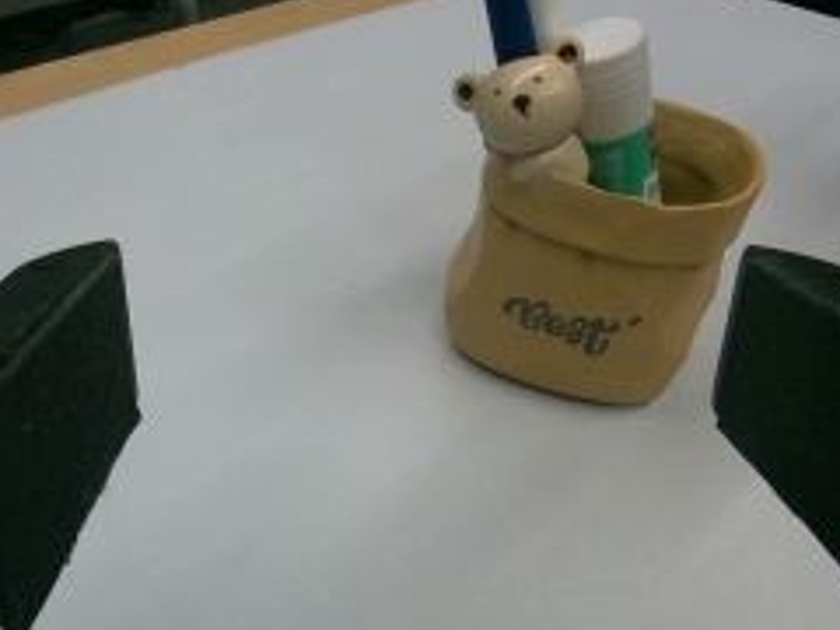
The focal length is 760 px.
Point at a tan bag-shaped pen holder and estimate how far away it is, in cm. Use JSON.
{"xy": [586, 267], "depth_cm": 21.1}
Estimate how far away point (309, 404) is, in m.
0.244
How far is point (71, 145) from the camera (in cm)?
36.2
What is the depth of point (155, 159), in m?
0.355
